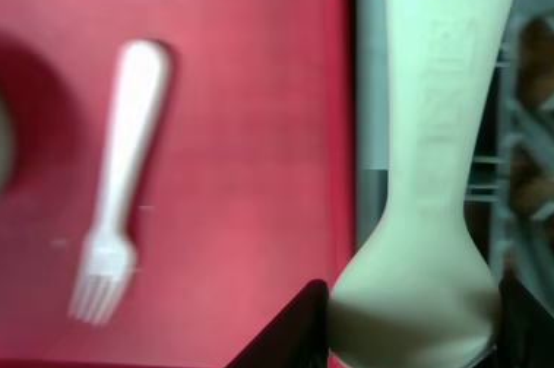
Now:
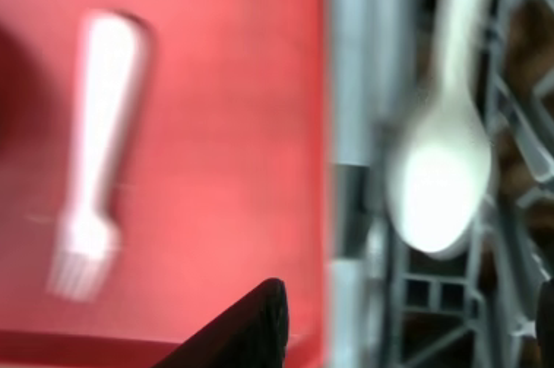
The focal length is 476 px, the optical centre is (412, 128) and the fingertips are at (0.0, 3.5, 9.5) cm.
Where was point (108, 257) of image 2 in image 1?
[126, 279]
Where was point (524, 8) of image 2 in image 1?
[530, 32]
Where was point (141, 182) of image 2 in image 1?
[160, 201]
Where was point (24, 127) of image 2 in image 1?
[53, 152]
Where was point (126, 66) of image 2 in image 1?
[150, 90]
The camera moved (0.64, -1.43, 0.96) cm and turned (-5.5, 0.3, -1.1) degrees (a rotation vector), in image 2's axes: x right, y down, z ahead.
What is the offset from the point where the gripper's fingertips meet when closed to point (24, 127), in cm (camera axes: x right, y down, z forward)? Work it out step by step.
Match in image 1: (53, 152)
Lens distortion: small
Without the rotation = (53, 152) rotated by (5.5, -0.3, 1.1) degrees = (49, 99)
Parallax in y = 99 - 127 = -28 px
Pixels from centre = 99 - 128 = -29 px
Depth = (focal length * move down - pixels from centre * move ahead) / parallax = (476 * (-1.43) - (-29) * 0.96) / (-28) = (-680.68 - (-27.84)) / (-28) = -652.84 / (-28) = 23.3 cm
Right of the camera ≈ -19.3 cm
Down from the camera ≈ 0.0 cm
From the fingertips = (right, down, depth) - fingertips = (-19.3, 0.0, 23.3) - (0.0, 3.5, 9.5) = (-19.3, -3.5, 13.8) cm
Would closing now pinch that exact spot? no
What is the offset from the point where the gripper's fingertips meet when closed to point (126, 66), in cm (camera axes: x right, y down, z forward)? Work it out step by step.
Match in image 1: (150, 90)
Lens distortion: small
Without the rotation = (150, 90) rotated by (5.5, -0.3, 1.1) degrees = (145, 38)
Parallax in y = 38 - 66 = -28 px
Pixels from centre = 38 - 128 = -90 px
Depth = (focal length * move down - pixels from centre * move ahead) / parallax = (476 * (-1.43) - (-90) * 0.96) / (-28) = (-680.68 - (-86.4)) / (-28) = -594.28 / (-28) = 21.2 cm
Right of the camera ≈ -12.9 cm
Down from the camera ≈ -2.8 cm
From the fingertips = (right, down, depth) - fingertips = (-12.9, -2.8, 21.2) - (0.0, 3.5, 9.5) = (-12.9, -6.3, 11.7) cm
Would closing now pinch that exact spot? no
